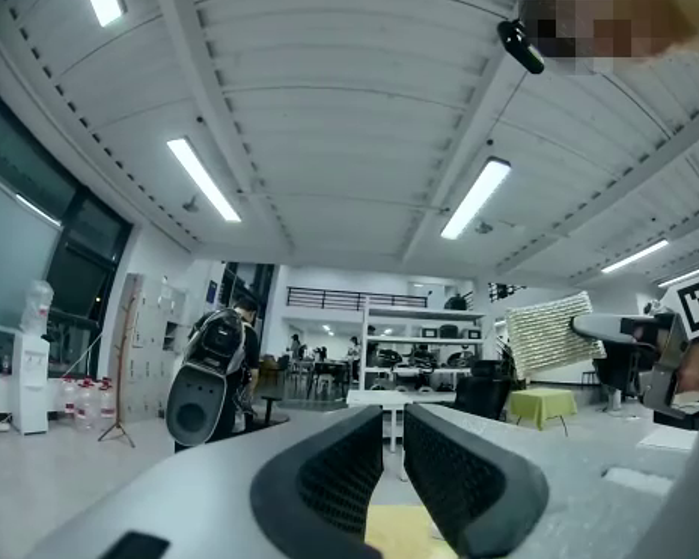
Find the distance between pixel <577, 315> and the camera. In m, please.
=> 0.20
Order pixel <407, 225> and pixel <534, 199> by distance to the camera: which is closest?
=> pixel <534, 199>
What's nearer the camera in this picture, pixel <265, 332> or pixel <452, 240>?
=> pixel <452, 240>
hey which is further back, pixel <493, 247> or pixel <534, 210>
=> pixel <493, 247>
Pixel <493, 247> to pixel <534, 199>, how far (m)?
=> 1.30
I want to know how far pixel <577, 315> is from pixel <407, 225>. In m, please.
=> 3.08
